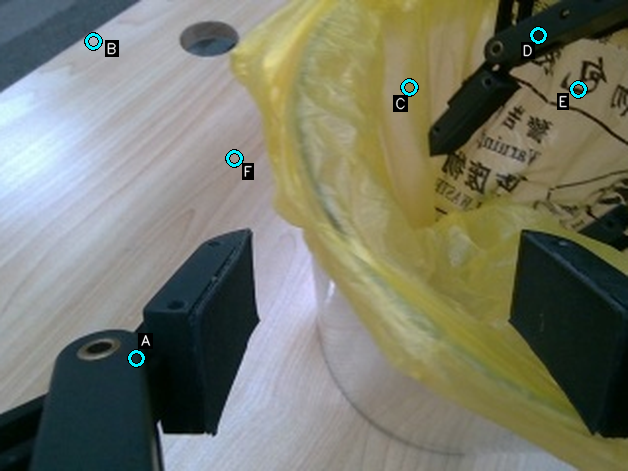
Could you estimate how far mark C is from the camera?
About 17.3 cm.
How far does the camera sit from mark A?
About 6.6 cm.
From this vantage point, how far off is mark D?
About 13.8 cm.
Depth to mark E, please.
About 15.2 cm.
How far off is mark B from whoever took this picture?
About 36.9 cm.
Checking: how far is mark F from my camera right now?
About 30.6 cm.
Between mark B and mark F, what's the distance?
About 17.8 cm.
